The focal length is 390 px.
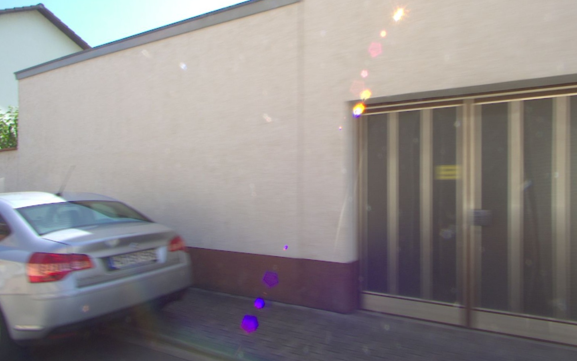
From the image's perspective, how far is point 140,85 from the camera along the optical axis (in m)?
6.76

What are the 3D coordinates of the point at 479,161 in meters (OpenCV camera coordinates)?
(2.03, -0.19, 4.08)

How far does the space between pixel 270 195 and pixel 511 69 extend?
3106 millimetres

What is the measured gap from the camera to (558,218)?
366 centimetres

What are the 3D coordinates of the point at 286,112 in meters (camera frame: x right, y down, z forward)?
(-0.02, -0.85, 5.15)

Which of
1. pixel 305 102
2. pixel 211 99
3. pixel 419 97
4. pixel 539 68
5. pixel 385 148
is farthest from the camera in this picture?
pixel 211 99

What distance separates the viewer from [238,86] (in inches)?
220

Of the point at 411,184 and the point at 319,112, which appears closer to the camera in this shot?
the point at 411,184

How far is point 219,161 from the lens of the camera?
576 cm

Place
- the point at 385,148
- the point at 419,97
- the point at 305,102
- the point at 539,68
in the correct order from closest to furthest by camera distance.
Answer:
the point at 539,68 < the point at 419,97 < the point at 385,148 < the point at 305,102

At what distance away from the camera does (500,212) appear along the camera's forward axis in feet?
13.0

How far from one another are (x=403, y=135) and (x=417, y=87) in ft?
1.87

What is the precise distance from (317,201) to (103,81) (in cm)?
490

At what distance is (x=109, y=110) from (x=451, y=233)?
6088mm

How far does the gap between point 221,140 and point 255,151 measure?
635mm

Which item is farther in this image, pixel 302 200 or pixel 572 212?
pixel 302 200

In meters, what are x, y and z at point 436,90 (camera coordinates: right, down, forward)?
(1.58, -0.92, 4.11)

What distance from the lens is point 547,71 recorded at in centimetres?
354

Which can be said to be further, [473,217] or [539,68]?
[473,217]

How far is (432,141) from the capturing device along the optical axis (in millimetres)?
4383

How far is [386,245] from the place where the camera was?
15.1 ft

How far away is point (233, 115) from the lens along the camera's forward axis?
222 inches

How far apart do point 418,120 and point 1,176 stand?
973 centimetres
